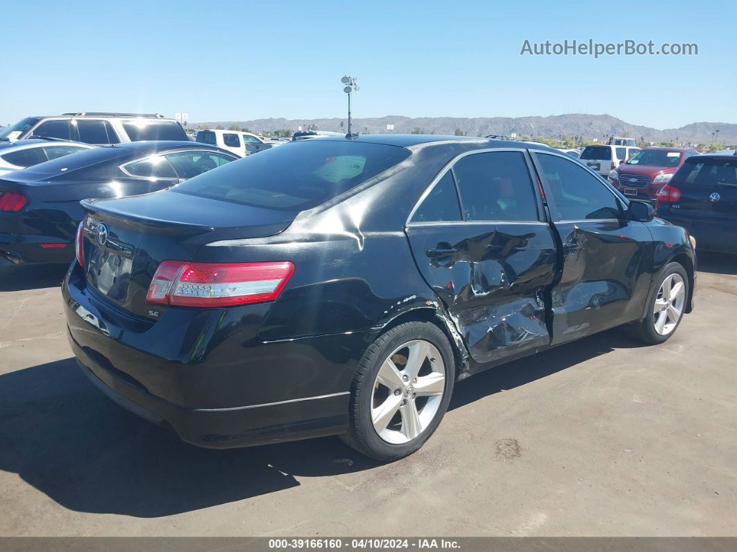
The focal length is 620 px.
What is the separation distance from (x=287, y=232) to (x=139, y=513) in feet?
4.67

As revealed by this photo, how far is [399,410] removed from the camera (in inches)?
129

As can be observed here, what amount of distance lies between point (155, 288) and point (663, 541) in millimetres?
2524

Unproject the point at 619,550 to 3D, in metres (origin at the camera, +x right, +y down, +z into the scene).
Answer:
(1.09, 1.19, 2.67)

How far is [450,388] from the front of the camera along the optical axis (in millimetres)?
3465

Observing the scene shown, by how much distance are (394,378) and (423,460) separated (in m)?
0.53

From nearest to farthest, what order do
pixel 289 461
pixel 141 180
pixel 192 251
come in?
pixel 192 251 < pixel 289 461 < pixel 141 180

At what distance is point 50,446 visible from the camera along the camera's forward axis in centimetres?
327

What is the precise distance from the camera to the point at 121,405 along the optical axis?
2.96 m

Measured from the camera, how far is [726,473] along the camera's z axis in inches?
132

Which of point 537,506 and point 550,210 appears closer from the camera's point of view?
point 537,506

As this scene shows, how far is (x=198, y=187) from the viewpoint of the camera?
3740mm

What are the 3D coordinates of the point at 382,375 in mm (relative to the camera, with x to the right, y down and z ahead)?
(68, 500, 3105)

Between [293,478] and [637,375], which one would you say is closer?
[293,478]

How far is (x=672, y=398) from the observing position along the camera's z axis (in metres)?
4.30

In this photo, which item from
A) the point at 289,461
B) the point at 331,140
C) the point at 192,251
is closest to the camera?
the point at 192,251

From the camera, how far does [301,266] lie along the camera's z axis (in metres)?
2.78

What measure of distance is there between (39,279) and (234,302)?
16.9 feet

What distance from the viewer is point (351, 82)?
76.9 ft

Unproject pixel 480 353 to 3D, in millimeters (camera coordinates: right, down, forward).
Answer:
(658, 452, 3613)

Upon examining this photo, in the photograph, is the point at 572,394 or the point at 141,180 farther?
the point at 141,180

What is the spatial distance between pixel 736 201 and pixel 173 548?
8491 mm

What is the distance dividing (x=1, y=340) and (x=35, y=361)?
0.65 metres
